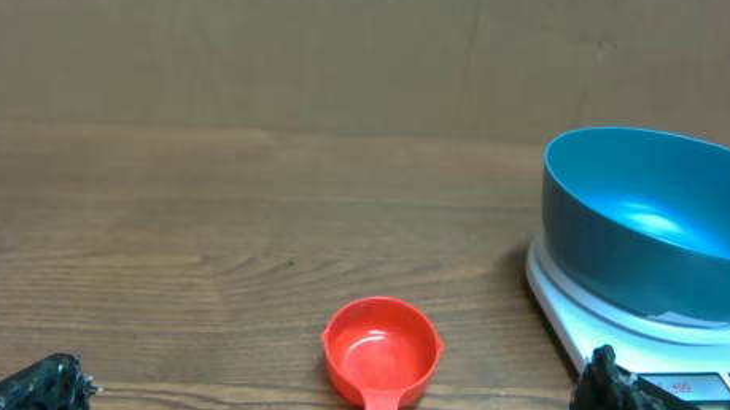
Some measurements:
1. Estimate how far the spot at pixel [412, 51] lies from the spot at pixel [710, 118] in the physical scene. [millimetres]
~370 mm.
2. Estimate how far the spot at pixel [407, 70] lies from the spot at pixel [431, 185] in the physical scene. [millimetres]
~147 mm.
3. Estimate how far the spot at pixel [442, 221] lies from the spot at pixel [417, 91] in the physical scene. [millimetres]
~197 mm.
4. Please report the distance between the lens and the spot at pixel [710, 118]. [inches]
~24.9 in.
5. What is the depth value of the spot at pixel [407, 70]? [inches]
~22.9 in.
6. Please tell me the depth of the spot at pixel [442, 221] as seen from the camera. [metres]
~0.460 m.
